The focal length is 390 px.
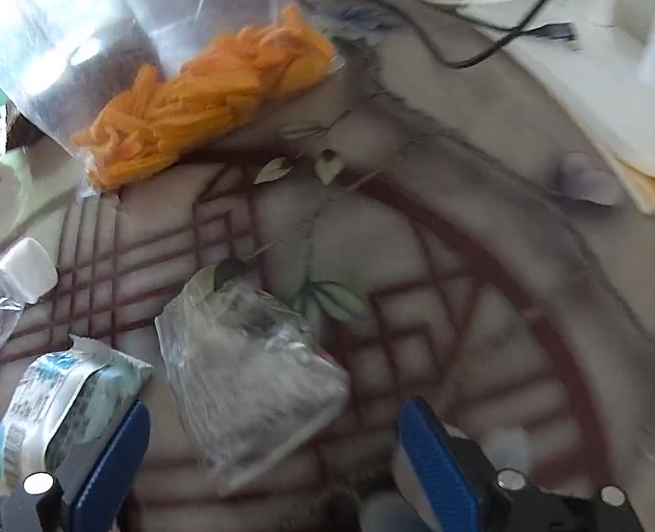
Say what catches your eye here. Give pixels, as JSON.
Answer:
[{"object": "crumpled clear plastic wrapper", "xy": [251, 378]}]

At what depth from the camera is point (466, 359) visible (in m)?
0.140

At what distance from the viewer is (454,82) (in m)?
0.217

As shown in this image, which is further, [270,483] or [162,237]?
[162,237]

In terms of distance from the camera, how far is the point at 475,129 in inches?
7.71

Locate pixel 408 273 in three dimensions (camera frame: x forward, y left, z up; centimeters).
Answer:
(16.0, -3.4, -0.3)

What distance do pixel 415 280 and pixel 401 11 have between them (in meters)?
0.244

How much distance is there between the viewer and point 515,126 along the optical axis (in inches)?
7.67

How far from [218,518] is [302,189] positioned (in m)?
0.150

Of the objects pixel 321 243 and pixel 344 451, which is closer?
pixel 344 451

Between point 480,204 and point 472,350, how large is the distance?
0.229 feet

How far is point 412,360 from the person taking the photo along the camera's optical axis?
0.142 m

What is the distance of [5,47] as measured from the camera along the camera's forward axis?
0.417 feet

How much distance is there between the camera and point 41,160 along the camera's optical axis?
0.245 meters

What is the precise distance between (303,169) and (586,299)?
14.9cm

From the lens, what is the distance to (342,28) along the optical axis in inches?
10.42

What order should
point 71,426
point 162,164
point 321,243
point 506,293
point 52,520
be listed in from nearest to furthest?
point 52,520 → point 71,426 → point 506,293 → point 321,243 → point 162,164

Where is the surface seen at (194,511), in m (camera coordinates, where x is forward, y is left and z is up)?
(0.121, 0.048, -0.093)
